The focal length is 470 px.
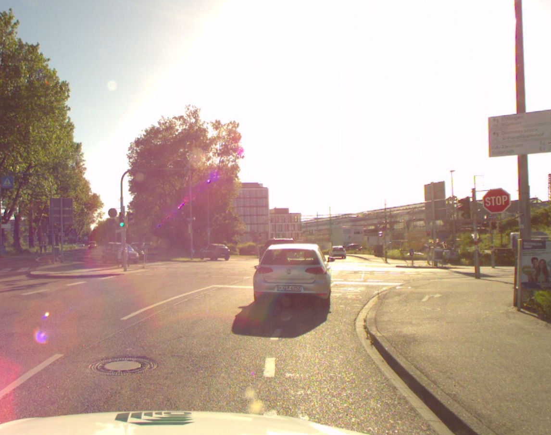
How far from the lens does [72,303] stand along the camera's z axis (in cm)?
1064

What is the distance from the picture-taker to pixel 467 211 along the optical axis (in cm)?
2006

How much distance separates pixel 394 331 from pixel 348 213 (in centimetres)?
5826

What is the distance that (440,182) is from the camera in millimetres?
36309

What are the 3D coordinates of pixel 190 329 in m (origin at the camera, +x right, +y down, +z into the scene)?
(-1.44, 1.85, 7.65)

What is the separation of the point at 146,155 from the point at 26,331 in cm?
5709

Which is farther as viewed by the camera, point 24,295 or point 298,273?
point 24,295

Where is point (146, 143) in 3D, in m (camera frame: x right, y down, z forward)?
(-17.39, -9.79, 60.60)

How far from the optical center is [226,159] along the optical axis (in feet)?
220

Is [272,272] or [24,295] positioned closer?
[272,272]

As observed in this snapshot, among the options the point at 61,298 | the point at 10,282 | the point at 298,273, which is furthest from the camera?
the point at 10,282

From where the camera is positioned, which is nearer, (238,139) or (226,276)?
(226,276)

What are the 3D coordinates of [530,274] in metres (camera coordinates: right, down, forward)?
(4.28, 1.03, 9.82)

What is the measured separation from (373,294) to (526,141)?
212 inches

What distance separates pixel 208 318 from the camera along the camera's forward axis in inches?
351

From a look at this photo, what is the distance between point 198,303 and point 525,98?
24.4 ft

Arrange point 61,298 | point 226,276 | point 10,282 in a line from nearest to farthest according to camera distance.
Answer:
point 61,298
point 10,282
point 226,276

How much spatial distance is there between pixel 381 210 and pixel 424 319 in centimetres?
5732

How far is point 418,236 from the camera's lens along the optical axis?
71.4 meters

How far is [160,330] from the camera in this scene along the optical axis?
752 centimetres

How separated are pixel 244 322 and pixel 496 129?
5.87 metres

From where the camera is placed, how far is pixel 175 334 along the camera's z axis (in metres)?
7.27

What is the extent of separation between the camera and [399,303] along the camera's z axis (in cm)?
1155
